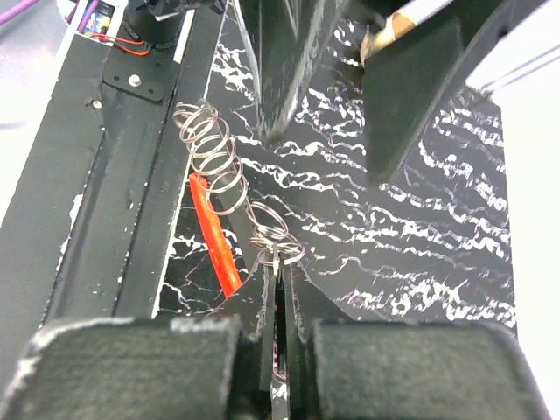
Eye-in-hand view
Depth-wise, the spot at (503,191) or the spot at (178,202): which comes first?
The spot at (178,202)

Depth-wise, the spot at (110,61) or the spot at (7,277): which comes first?
The spot at (7,277)

Depth-wise, the spot at (3,111) or the spot at (449,197): which comes first?
The spot at (3,111)

Please report the distance between the lens and the spot at (277,59).
About 0.130m

Find the distance between the spot at (110,61) and the spot at (7,277).
About 0.265m

Not the pixel distance, the real one: how far is the spot at (3,111) from the spot at (449,197)?
About 0.699m

